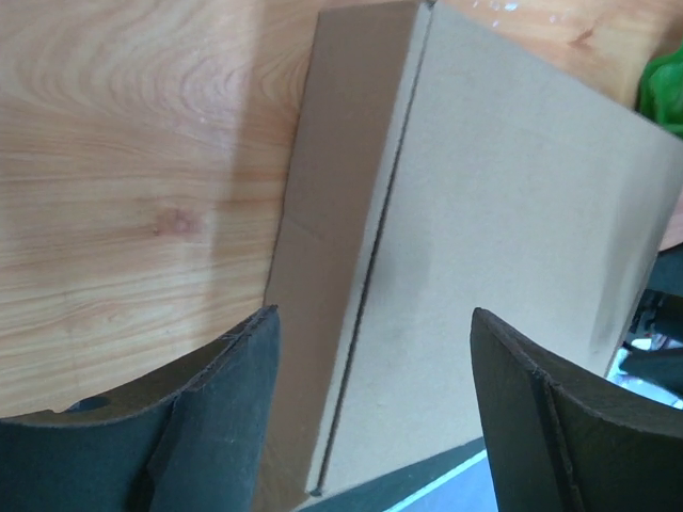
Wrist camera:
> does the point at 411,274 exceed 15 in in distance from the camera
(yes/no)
no
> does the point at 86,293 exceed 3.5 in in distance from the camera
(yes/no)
yes
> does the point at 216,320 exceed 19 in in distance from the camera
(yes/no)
no
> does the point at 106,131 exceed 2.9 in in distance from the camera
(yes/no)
yes
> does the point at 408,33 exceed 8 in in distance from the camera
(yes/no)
no
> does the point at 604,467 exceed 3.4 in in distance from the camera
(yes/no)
no
